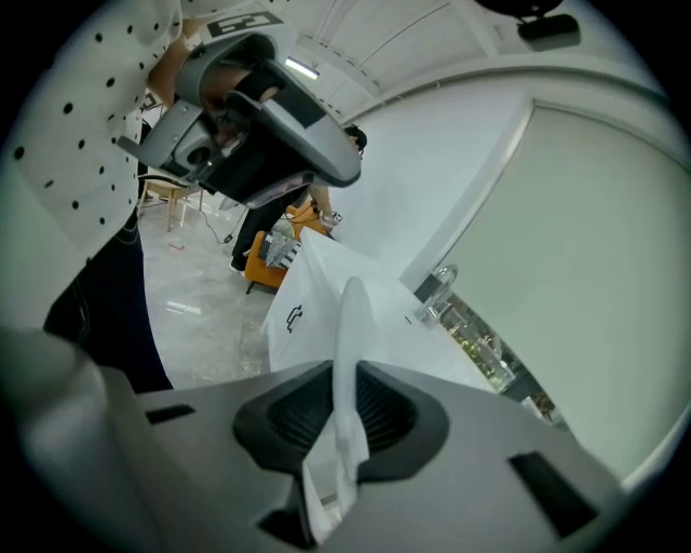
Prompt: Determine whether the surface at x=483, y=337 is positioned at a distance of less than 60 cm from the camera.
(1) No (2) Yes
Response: 1

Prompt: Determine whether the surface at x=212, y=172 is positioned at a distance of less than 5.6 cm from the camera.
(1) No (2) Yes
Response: 1

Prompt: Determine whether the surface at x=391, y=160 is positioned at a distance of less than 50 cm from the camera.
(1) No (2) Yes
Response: 1

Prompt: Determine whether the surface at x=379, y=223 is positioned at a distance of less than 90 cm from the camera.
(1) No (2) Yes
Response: 1

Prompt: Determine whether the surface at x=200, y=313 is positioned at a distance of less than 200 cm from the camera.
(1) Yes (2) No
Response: 1

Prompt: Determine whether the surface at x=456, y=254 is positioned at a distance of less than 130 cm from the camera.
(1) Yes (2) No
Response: 1

